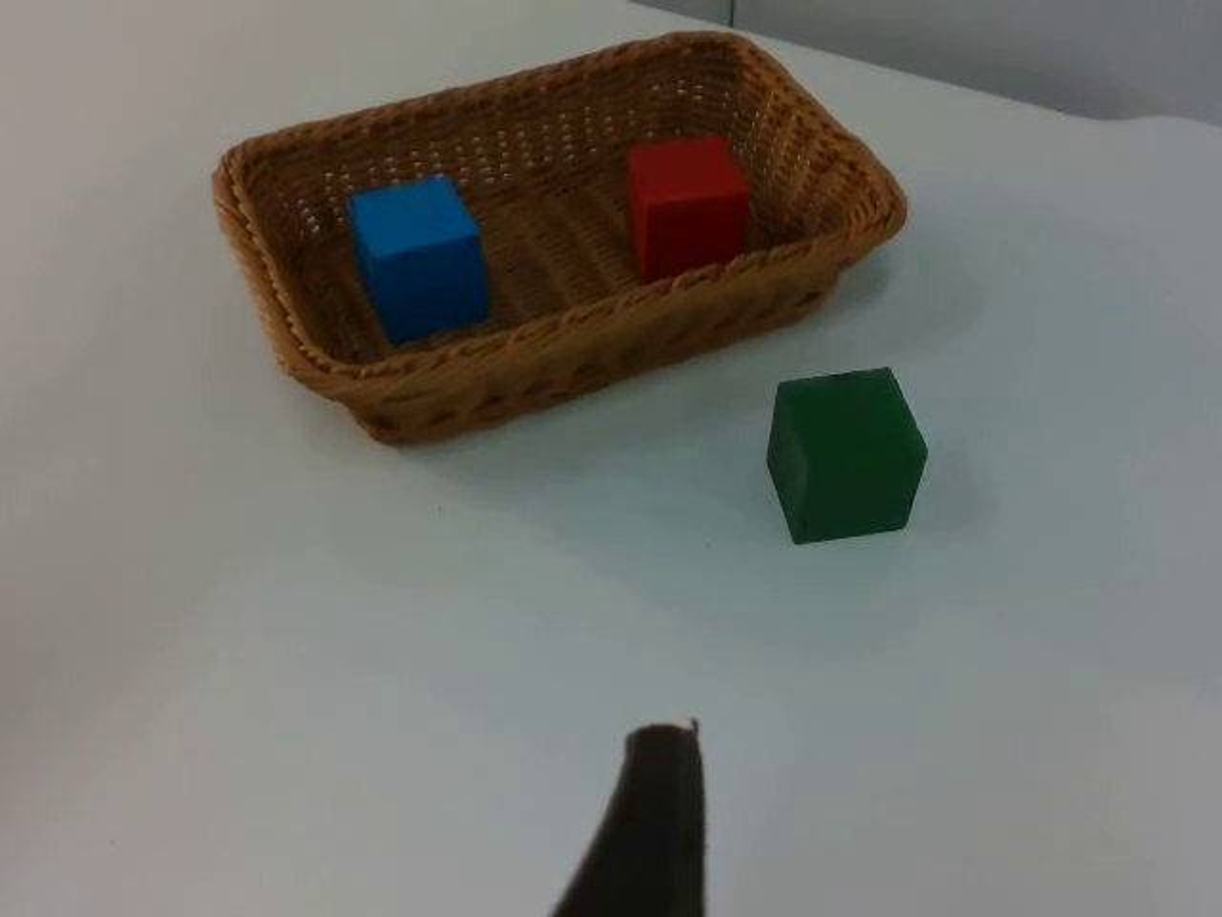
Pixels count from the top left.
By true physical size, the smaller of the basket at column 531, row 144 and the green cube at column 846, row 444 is the green cube.
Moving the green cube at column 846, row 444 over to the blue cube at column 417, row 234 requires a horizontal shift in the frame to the left.
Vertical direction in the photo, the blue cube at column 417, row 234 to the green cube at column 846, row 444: down.
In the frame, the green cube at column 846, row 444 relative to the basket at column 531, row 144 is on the right.
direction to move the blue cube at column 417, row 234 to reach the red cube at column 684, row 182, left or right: right
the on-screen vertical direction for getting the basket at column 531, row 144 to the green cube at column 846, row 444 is down
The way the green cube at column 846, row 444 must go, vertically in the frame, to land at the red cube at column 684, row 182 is up.
